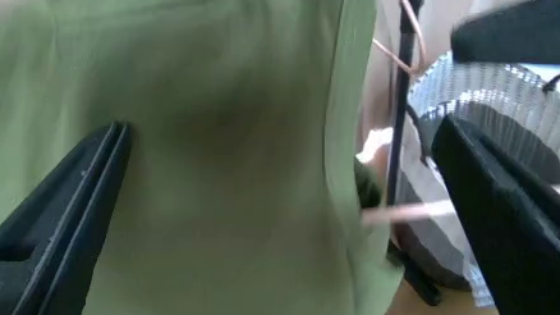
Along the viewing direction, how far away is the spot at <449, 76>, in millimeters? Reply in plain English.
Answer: The spot at <449, 76> appears at a camera distance of 1017 mm.
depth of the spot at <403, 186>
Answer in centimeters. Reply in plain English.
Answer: The spot at <403, 186> appears at a camera distance of 94.8 cm.
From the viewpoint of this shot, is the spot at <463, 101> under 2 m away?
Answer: yes
